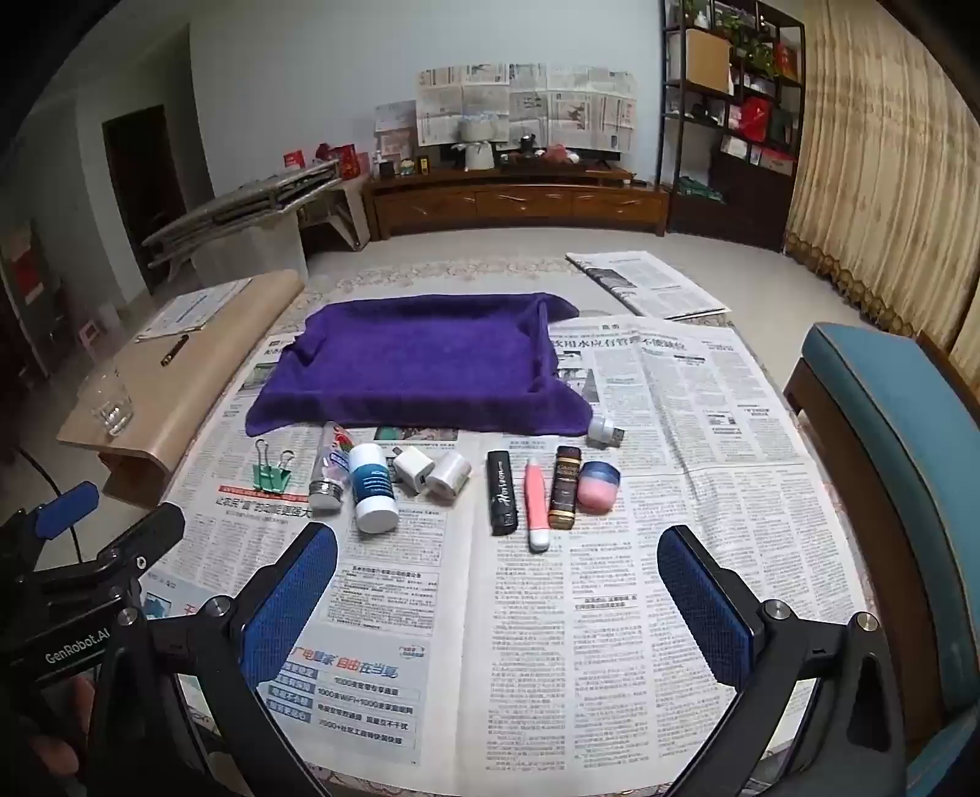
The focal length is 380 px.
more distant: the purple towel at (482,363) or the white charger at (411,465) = The purple towel
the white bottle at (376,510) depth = 11.0 inches
